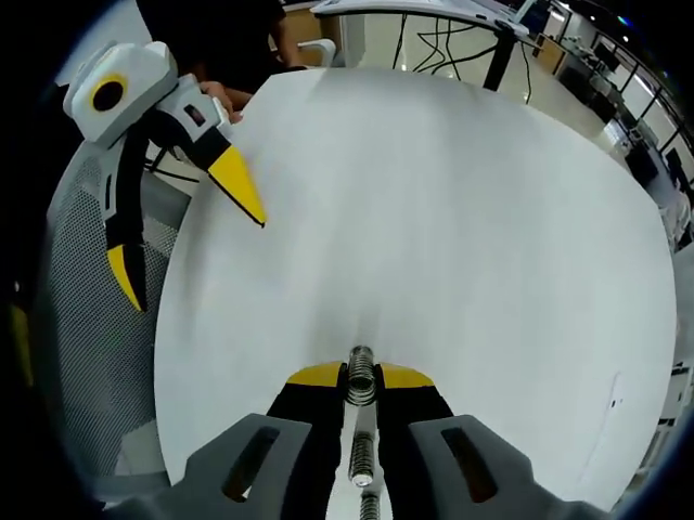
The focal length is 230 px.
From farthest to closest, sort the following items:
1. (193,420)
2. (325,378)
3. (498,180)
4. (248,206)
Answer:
(498,180)
(193,420)
(248,206)
(325,378)

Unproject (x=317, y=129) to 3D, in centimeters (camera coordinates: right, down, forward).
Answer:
(-4.4, -15.5, 22.9)

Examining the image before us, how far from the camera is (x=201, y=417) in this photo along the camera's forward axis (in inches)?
5.71

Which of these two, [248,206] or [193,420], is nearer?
[248,206]

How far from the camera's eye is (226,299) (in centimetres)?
17.7

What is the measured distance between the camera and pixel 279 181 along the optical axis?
20.9cm

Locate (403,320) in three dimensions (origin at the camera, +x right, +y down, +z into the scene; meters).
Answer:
(0.036, 0.042, 0.166)

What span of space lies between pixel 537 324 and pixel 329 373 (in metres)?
0.188

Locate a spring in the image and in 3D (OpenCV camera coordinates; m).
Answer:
(360, 384), at (0.002, 0.057, 0.099)

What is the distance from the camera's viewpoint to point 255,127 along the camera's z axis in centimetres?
24.1

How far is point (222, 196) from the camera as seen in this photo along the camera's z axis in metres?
0.210

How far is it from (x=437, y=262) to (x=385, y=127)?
164mm

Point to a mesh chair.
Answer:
(76,326)

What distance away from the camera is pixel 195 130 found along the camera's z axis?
0.312ft

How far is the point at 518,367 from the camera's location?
14.7 centimetres

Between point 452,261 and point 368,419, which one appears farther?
point 452,261

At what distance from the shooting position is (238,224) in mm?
198

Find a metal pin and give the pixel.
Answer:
(360, 467)

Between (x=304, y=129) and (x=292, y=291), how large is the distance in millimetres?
188

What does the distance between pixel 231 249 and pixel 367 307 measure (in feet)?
0.437
